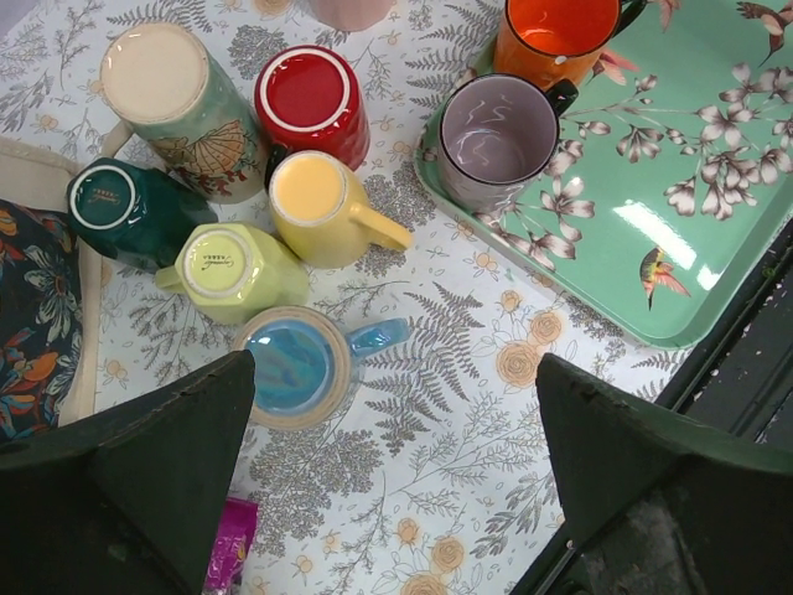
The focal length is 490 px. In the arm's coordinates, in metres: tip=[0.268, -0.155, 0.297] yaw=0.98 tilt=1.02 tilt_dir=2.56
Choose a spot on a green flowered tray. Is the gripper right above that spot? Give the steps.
Green flowered tray: at (719, 187)
Going straight down, the gripper lands at: (401, 371)
Offset right in the image: about 0.291 m
Offset up in the image: about 0.169 m
Image right, in the arm's axes = (cos(yaw), sin(yaw)) = (cos(0.98), sin(0.98)) = (0.557, 0.830)
Image up, in the arm's axes = (-sin(yaw), cos(yaw)) = (-0.830, 0.557)
Move = offset right * image right + offset up * image up = 0.291 * (0.557, 0.830) + 0.169 * (-0.830, 0.557) = (0.022, 0.336) m
New position = tip + move = (0.268, -0.155) + (0.022, 0.336) = (0.290, 0.181) m
Length of the move = sqrt(0.022^2 + 0.336^2) = 0.337 m
Lined up (within 0.02 m)? 0.337 >= 0.02, so no
